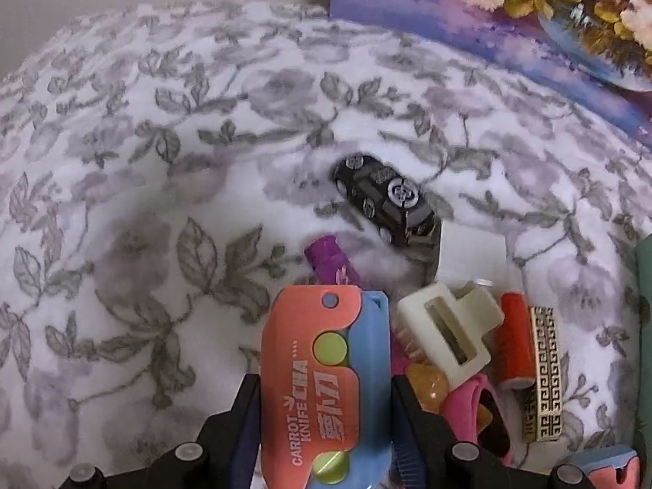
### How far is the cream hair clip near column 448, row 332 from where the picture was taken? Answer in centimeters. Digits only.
17.6

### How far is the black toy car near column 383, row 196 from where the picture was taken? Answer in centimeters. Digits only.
20.2

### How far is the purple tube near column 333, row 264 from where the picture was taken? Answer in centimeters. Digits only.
20.0

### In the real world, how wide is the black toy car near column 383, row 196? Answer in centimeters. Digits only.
3.5

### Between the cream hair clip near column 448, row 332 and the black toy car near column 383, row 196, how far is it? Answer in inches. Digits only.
3.4

